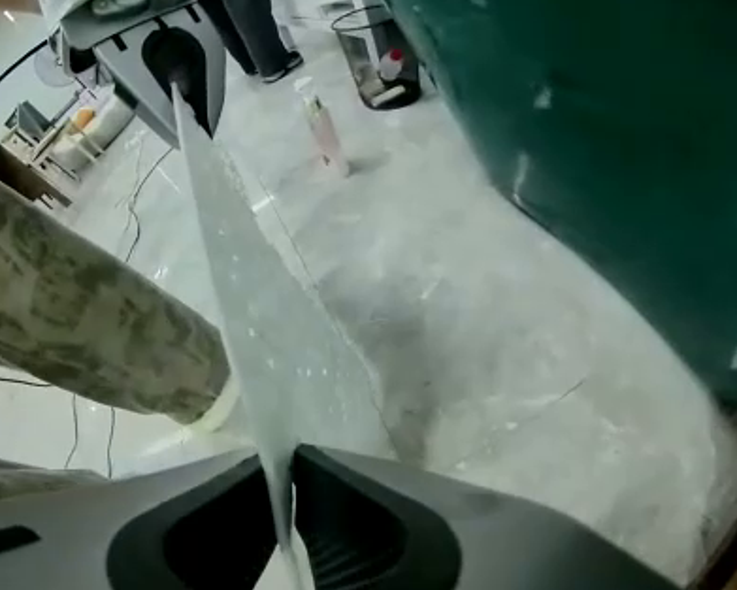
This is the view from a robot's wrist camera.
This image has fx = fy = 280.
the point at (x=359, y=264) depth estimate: 0.59 meters
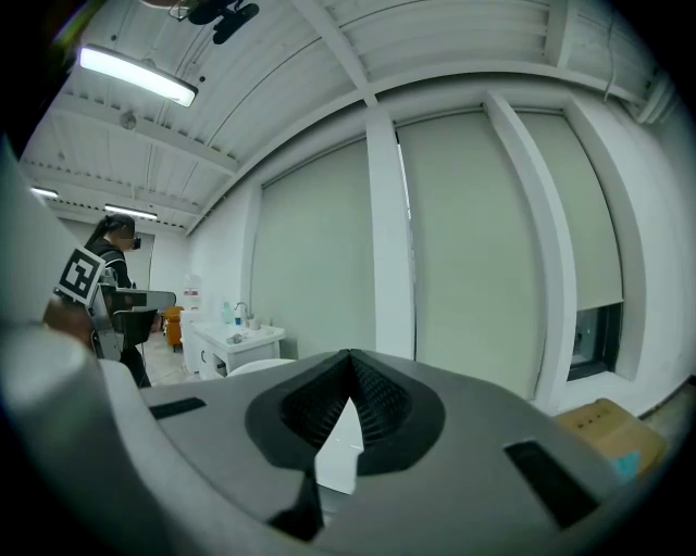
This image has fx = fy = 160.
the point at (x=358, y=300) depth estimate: 1.26 meters
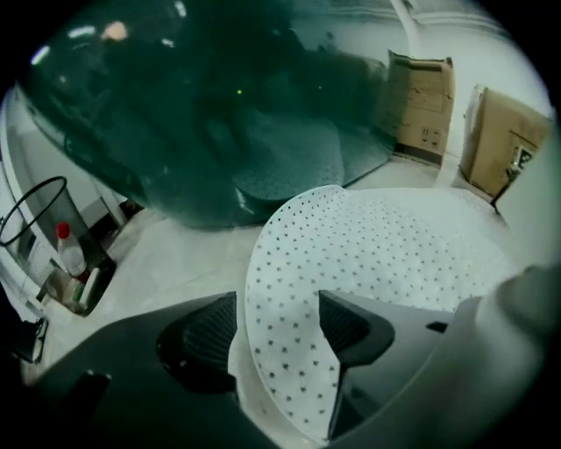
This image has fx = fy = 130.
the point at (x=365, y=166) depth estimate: 0.28 meters
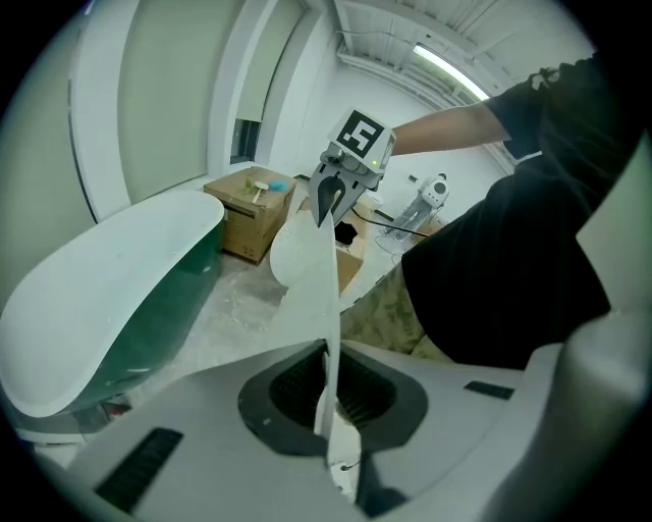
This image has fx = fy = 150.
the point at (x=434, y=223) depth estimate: 3.00 meters
